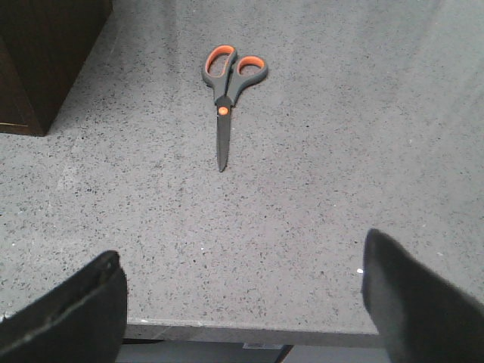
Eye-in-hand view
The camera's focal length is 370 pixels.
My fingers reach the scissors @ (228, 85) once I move 0.019 m left, 0.014 m up and 0.347 m forward.
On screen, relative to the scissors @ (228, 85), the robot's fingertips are lower.
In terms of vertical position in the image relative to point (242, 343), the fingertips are further up.
